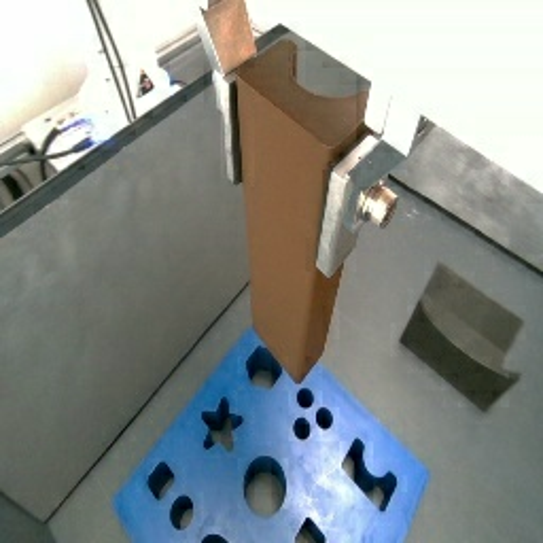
Would you say the surface at (189, 304) sits under 58cm away from the camera? Yes
I want to know how far the surface at (219, 370) is from the camera. Reply in plain English. Measured from the camera, the surface at (219, 370) is 39.0cm away.
Need the camera-distance difference: the surface at (181, 244) minus the tall brown slab @ (295, 215). Reply in plain English. Compared with the tall brown slab @ (295, 215), the surface at (181, 244) is farther from the lens by 30.3cm.
The surface at (351, 18) and the surface at (111, 242): which one is nearer to the camera? Reply in plain English. The nearer to the camera, of the surface at (351, 18) and the surface at (111, 242), is the surface at (351, 18).
Am I right that the surface at (334, 174) is closer to the camera than the surface at (90, 274), or not? Yes
Quick check: how far is the tall brown slab @ (295, 215) from the surface at (219, 370)? Reply in plain English. The direct distance between the tall brown slab @ (295, 215) and the surface at (219, 370) works out to 27.7cm.
Can you measure the surface at (181, 244) to the surface at (351, 18)? Reply in plain English. Taking depth into account, the surface at (181, 244) and the surface at (351, 18) are 38.8cm apart.
Can you estimate how far the surface at (189, 304) is from the surface at (334, 174)? Reply in plain English. The surface at (334, 174) and the surface at (189, 304) sit about 36.7cm from each other.
